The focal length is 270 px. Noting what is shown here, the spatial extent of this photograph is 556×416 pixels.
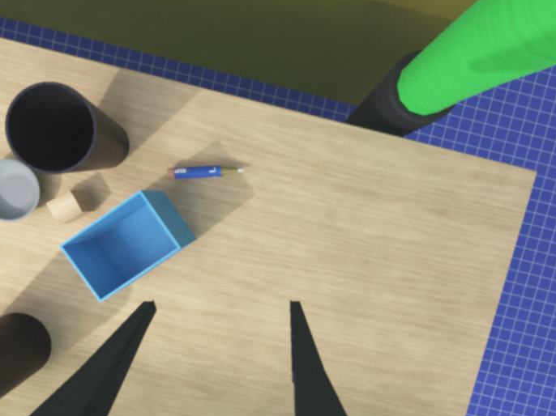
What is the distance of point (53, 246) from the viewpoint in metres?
0.367

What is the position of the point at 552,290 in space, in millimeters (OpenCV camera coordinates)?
(1178, 357, 1170)

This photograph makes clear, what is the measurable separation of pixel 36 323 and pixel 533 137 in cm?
165.1

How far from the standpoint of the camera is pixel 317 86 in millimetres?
1038

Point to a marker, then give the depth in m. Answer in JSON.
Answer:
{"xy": [200, 171], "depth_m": 0.348}

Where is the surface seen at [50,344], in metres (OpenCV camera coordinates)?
(-0.309, 0.186, 0.372)

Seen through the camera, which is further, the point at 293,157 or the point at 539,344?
the point at 539,344

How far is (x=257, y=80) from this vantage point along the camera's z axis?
3.688ft

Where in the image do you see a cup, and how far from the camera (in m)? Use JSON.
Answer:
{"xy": [62, 131], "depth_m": 0.331}

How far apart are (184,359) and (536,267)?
4.803ft

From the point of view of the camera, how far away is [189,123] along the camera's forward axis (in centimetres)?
36.0

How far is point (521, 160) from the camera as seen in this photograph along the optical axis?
45.05 inches

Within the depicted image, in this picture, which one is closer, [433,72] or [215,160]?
[433,72]

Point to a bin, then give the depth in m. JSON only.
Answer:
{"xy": [127, 242], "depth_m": 0.364}

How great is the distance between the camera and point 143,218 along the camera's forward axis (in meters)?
0.363

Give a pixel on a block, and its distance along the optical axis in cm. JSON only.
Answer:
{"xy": [70, 206], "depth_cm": 34.0}

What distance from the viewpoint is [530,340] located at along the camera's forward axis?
46.45 inches

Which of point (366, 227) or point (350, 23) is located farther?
point (350, 23)

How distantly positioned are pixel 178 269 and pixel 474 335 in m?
0.413

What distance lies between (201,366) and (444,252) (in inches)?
14.38

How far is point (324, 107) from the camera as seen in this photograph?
44.64 inches

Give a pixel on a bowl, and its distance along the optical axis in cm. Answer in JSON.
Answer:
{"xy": [11, 190], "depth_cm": 36.0}
